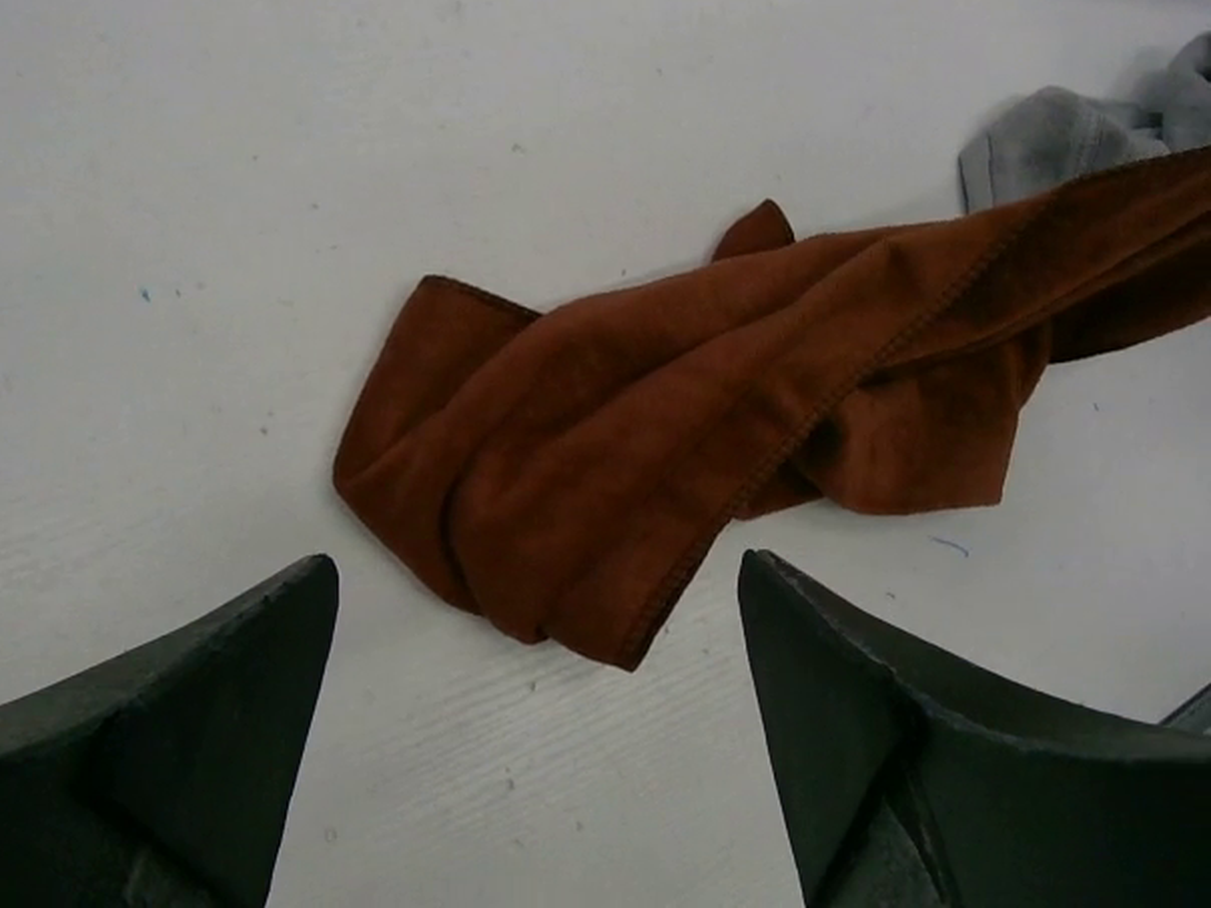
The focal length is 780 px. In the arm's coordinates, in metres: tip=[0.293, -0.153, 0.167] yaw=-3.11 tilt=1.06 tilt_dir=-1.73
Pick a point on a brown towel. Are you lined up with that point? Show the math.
Brown towel: at (554, 466)
Going straight down, the gripper lands at: (433, 570)
Gap right in the image ≈ 0.038 m
Gap up in the image ≈ 0.037 m
Image right, in the arm's axes = (cos(yaw), sin(yaw)) = (cos(-3.11), sin(-3.11)) = (-1.000, -0.032)
Image up, in the arm's axes = (-sin(yaw), cos(yaw)) = (0.032, -1.000)
Move = gap right · image right + gap up · image up = 0.038 · (-1.000, -0.032) + 0.037 · (0.032, -1.000) = (-0.037, -0.038) m
New position = tip + move = (0.293, -0.153) + (-0.037, -0.038) = (0.256, -0.191) m
Length of the move = √((-0.037)² + (-0.038)²) = 0.053 m
Lined up (within 0.02 m)? 0.053 ≥ 0.02, so no
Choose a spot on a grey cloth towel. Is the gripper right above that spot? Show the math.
Grey cloth towel: at (1057, 135)
Going straight down, the gripper lands at: (433, 570)
Gap right in the image ≈ 0.324 m
Gap up in the image ≈ 0.231 m
Image right, in the arm's axes = (cos(yaw), sin(yaw)) = (cos(-3.11), sin(-3.11)) = (-1.000, -0.032)
Image up, in the arm's axes = (-sin(yaw), cos(yaw)) = (0.032, -1.000)
Move = gap right · image right + gap up · image up = 0.324 · (-1.000, -0.032) + 0.231 · (0.032, -1.000) = (-0.317, -0.241) m
New position = tip + move = (0.293, -0.153) + (-0.317, -0.241) = (-0.024, -0.394) m
Length of the move = √((-0.317)² + (-0.241)²) = 0.398 m
Lined up (within 0.02 m)? 0.398 ≥ 0.02, so no
